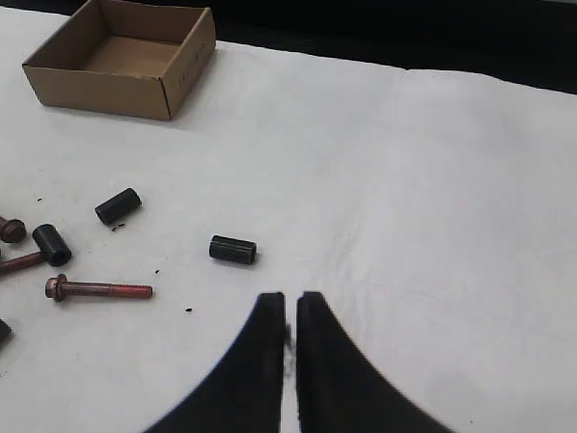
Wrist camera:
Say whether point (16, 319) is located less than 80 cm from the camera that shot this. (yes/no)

yes

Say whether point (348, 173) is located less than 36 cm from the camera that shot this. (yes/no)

no

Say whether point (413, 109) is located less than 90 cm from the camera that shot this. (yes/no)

yes

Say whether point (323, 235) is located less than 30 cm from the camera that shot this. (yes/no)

no

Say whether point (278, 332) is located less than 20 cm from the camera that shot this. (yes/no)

yes

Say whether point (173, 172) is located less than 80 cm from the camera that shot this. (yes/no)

yes

